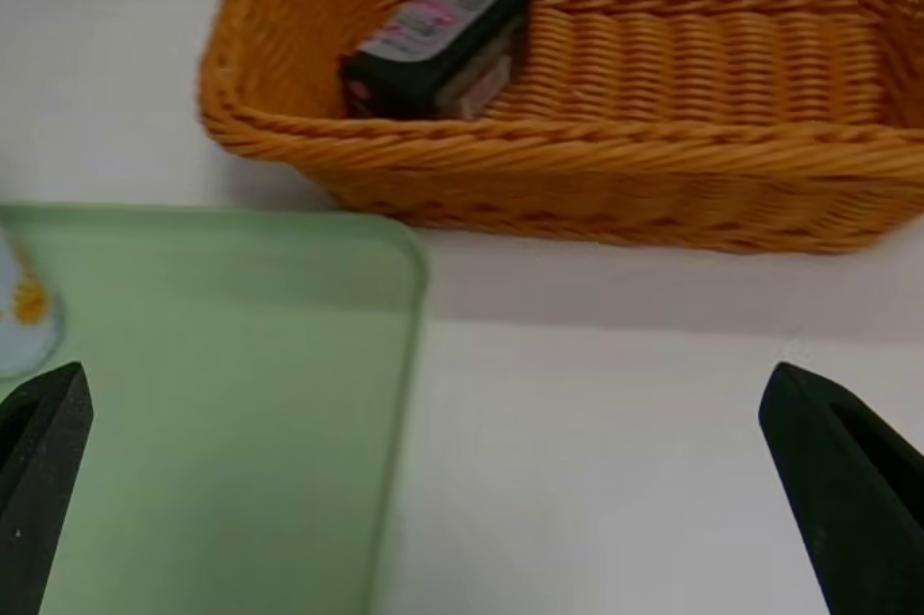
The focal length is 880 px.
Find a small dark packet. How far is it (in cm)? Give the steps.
Pixel: (439, 62)
Edge pixels: (399, 8), (488, 104)
Size in pixels = √((488 − 399)² + (104 − 8)²) = 131 px
Actual size ≈ 5.4 cm
Distance = focal length × actual size / size in pixels = 880 × 5.4 / 131 = 36.3 cm
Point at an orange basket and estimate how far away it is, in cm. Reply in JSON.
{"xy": [774, 92], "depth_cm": 37.8}
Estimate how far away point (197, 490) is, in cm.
34.2
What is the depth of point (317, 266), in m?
0.384
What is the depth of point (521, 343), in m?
0.353
